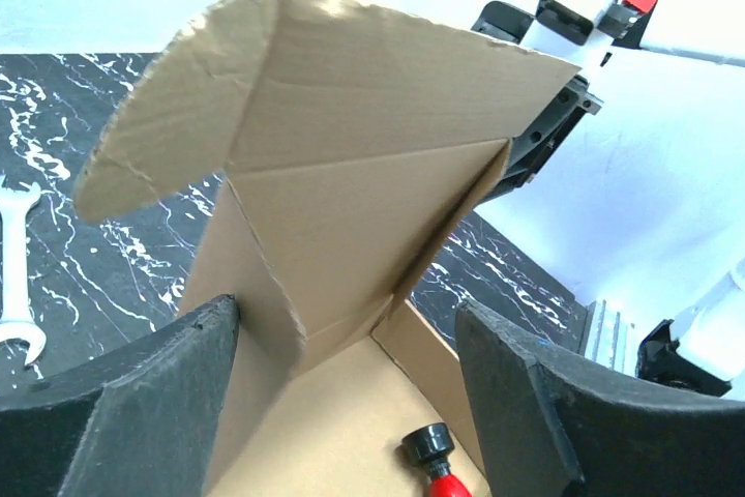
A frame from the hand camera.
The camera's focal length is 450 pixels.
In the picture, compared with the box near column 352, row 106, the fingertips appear lower.
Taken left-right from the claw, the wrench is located 23 cm to the left.
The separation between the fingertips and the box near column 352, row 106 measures 6 cm.
